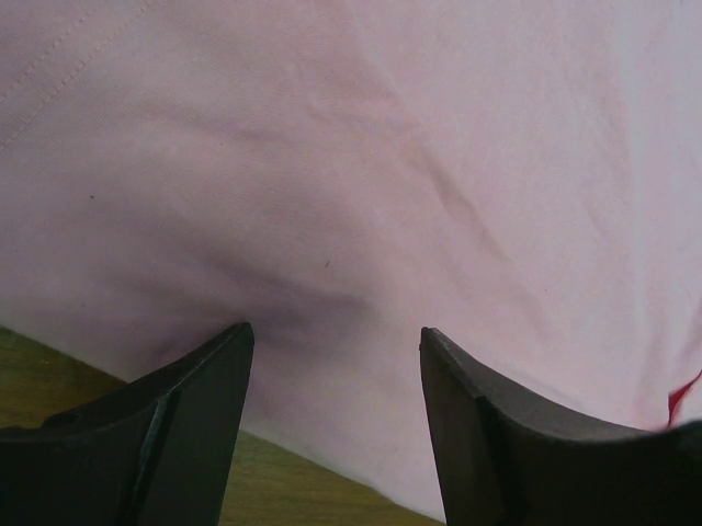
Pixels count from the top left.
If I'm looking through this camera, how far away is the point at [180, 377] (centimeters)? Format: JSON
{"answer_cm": 9.6}
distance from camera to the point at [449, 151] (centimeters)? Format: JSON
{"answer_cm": 18.0}
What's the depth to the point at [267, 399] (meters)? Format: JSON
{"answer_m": 0.161}
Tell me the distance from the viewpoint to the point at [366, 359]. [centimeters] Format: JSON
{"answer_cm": 18.0}
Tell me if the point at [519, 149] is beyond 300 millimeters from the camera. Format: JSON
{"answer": false}
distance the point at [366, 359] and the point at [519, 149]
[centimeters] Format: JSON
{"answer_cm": 12.0}
